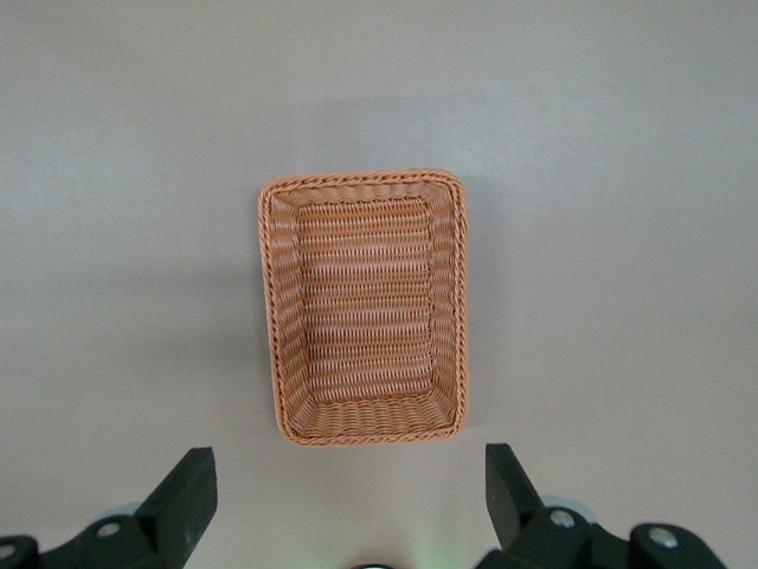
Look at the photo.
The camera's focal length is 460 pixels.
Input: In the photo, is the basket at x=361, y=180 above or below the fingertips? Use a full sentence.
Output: The basket at x=361, y=180 appears above the fingertips in the photo.
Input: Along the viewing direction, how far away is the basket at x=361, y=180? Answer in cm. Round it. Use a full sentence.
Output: From the look of it, the basket at x=361, y=180 is 54 cm from the camera.
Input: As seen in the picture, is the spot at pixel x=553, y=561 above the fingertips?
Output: No.
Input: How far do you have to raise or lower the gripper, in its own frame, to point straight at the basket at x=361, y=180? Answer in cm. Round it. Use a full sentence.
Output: Looking through the wrist camera, the vertical separation between the gripper's forward line and the basket at x=361, y=180 is 14 cm up.
